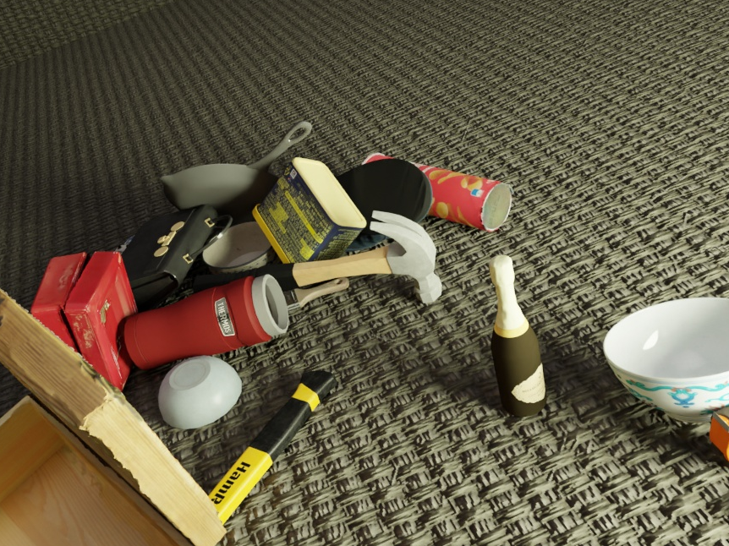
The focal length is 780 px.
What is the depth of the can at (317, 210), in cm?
106.0
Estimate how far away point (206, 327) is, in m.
0.961
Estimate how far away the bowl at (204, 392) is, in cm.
94.6
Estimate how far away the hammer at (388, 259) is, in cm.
100.0
